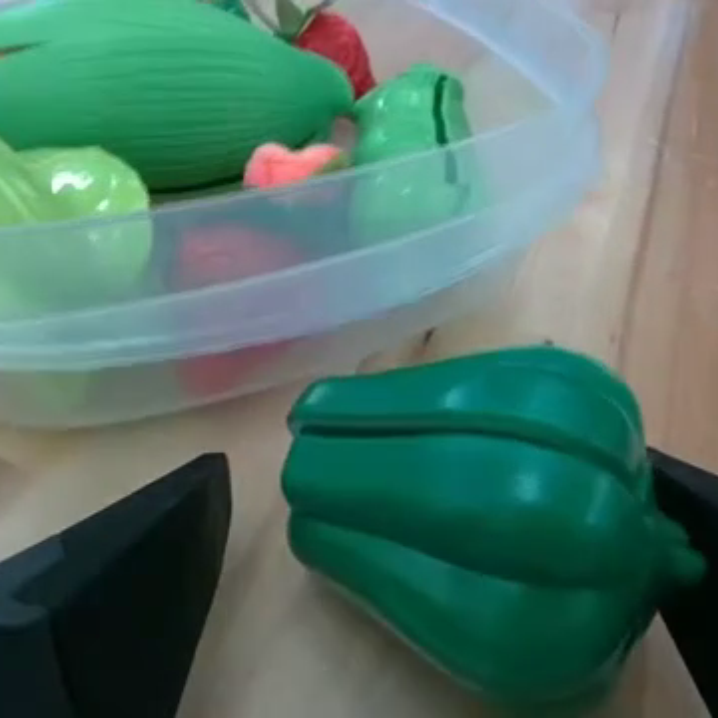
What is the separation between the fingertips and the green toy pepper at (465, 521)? ~3.0 cm
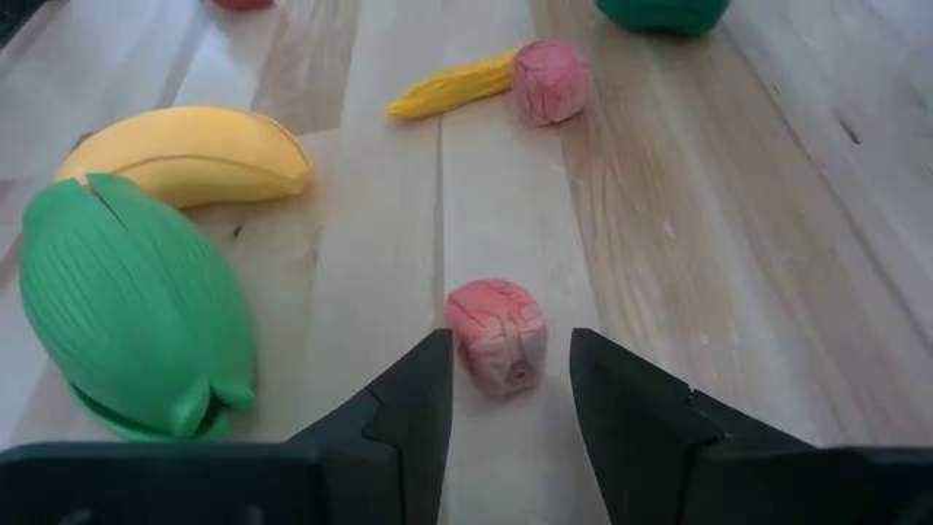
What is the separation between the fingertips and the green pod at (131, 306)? ~9.2 cm
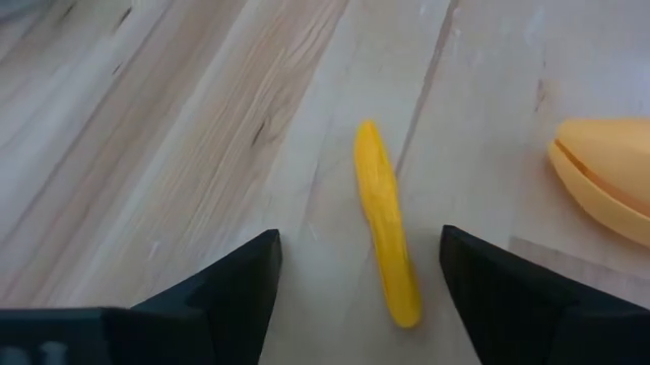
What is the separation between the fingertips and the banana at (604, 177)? ~7.8 cm
